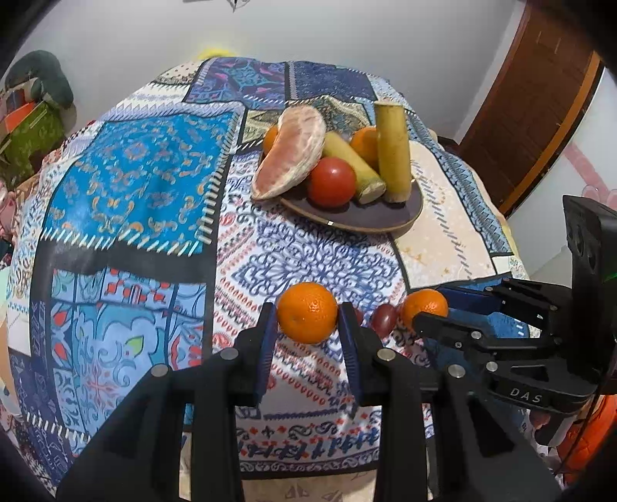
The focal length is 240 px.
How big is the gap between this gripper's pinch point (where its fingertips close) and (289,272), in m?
0.06

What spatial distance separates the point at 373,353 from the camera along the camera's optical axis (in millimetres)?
79

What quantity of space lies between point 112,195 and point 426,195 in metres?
0.39

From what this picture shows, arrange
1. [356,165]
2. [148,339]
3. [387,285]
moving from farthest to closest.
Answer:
[356,165]
[387,285]
[148,339]

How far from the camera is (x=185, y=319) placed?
0.15m

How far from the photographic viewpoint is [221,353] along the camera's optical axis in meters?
0.08

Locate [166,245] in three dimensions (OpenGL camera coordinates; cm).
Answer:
(-12.7, 0.3, -18.4)

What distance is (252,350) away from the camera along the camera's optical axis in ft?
0.27

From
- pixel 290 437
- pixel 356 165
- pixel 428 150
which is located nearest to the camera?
pixel 290 437

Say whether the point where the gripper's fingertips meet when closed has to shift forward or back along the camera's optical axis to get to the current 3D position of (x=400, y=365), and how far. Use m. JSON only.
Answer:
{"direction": "back", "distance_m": 0.061}

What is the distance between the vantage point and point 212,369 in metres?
0.07

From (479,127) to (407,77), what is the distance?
2.933 feet

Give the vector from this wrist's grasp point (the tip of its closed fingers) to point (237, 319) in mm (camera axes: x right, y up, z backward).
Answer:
(-53, -17, -33)

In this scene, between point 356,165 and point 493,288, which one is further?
point 356,165

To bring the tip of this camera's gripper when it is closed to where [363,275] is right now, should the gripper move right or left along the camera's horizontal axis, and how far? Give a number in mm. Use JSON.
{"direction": "right", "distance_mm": 48}

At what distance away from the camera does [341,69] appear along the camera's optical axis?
48.8cm

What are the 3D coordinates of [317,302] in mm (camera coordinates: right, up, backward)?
(4, -26, -116)

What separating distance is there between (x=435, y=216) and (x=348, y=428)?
0.27 meters

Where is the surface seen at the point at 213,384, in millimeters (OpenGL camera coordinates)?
(-29, -42, -60)

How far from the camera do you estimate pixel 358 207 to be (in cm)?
24.7

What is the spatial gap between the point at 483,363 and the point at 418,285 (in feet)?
0.39

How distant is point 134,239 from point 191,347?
111mm

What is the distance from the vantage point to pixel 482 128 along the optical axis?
146.7 cm

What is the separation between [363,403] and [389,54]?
1677 millimetres

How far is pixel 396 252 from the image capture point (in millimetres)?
223

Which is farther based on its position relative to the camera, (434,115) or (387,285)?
(434,115)

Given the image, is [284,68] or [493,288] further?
[284,68]
